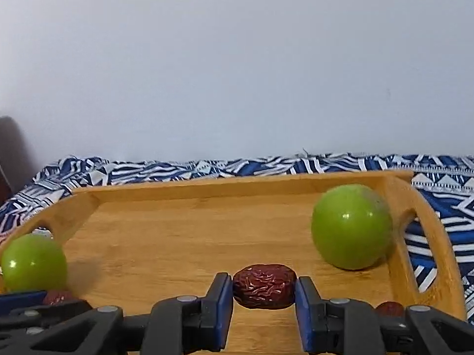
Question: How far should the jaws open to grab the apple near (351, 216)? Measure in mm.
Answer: roughly 55 millimetres

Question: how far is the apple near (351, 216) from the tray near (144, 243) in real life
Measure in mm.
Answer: Roughly 181 millimetres in a straight line.

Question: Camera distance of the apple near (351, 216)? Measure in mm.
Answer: It's about 231 millimetres away.

